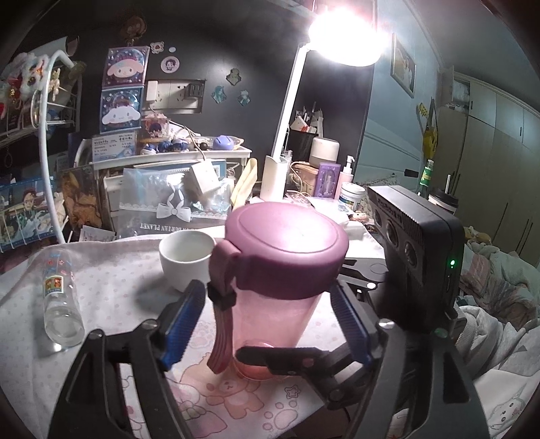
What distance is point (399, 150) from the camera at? ~1065 millimeters
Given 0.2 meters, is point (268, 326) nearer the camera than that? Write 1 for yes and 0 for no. 1
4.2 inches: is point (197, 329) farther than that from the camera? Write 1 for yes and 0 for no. 1
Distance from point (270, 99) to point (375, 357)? ~684 millimeters
